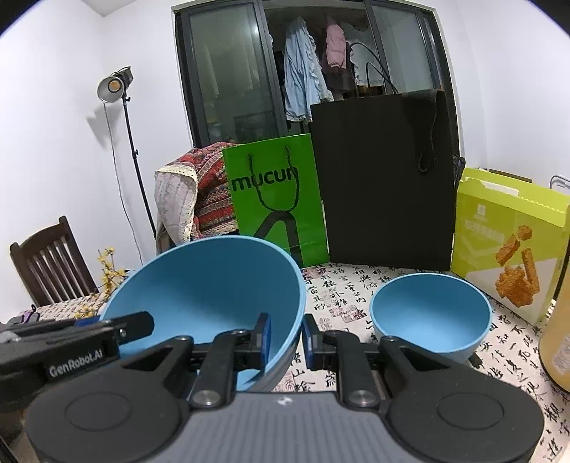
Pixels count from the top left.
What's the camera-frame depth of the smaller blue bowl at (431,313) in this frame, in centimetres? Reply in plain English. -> The smaller blue bowl at (431,313) is at a depth of 32.9 cm.
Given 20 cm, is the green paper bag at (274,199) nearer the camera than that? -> No.
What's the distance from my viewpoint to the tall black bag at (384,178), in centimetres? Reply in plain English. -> The tall black bag at (384,178) appears at a camera distance of 44.6 cm.
